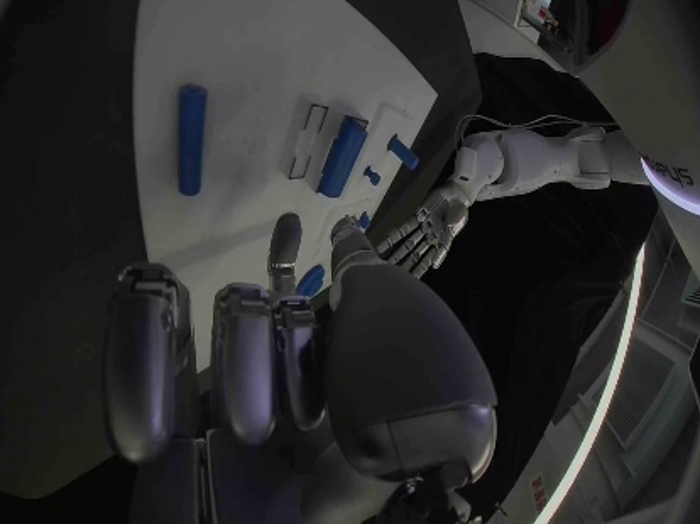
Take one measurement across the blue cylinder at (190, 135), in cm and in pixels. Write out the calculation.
Actual size ≈ 5.1 cm
Endpoints: (186, 195), (194, 85)
Apparent size = √((194 - 186)² + (195 - 85)²) = 110 px
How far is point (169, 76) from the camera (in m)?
0.08
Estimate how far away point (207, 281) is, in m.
0.18
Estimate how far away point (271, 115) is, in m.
0.14
